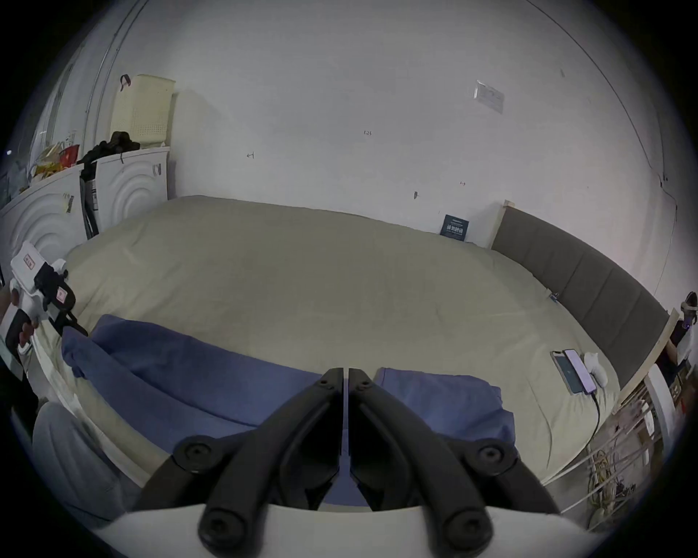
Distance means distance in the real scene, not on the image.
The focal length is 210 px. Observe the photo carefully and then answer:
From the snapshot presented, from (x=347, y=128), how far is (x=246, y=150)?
587mm

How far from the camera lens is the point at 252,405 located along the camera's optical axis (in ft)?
0.62

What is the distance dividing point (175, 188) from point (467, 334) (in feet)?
5.83

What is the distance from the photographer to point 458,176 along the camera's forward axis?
3.296ft

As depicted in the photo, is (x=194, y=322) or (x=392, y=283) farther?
(x=392, y=283)

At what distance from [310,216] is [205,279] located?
24.67 inches

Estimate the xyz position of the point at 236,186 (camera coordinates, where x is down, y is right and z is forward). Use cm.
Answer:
(-56.4, -68.3, 105.6)

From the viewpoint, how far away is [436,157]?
0.96 metres

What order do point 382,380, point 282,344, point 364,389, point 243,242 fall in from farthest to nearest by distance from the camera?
point 243,242
point 282,344
point 382,380
point 364,389

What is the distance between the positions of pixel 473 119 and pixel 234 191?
1496 millimetres

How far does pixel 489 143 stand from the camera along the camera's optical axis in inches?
34.39

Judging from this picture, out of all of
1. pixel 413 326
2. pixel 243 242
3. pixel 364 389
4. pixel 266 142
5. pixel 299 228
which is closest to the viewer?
pixel 364 389

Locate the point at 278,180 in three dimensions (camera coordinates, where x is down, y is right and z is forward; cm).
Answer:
(-56.6, -40.0, 104.8)

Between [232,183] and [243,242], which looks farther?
[232,183]

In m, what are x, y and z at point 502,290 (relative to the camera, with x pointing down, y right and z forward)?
(0.038, 0.517, 0.575)

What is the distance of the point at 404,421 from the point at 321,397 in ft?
0.12

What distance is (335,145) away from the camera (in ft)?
3.13

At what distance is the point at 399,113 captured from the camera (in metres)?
0.85

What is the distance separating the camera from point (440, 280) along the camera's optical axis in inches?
21.82

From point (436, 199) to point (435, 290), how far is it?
814mm

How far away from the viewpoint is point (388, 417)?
0.06m

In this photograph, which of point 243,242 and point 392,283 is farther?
point 243,242

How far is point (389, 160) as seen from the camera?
98.9 centimetres
